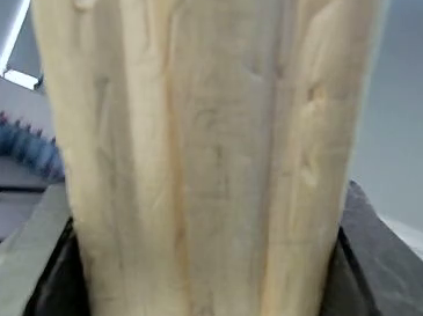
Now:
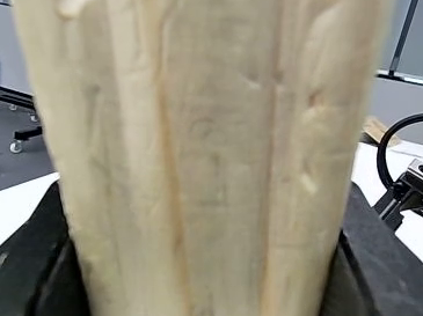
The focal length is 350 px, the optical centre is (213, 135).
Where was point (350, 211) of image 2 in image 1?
on the gripper
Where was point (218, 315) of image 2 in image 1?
moved
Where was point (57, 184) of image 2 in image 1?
on the gripper
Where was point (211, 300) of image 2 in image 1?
moved
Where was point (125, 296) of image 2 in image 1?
moved
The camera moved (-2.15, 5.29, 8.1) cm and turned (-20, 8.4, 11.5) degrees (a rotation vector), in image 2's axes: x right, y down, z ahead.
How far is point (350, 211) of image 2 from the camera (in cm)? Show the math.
In image 1: it moves with the camera, so can't triangulate
Depth: about 6.7 cm
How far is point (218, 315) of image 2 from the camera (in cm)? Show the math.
In image 1: it moved, so can't triangulate
Depth: about 6.3 cm
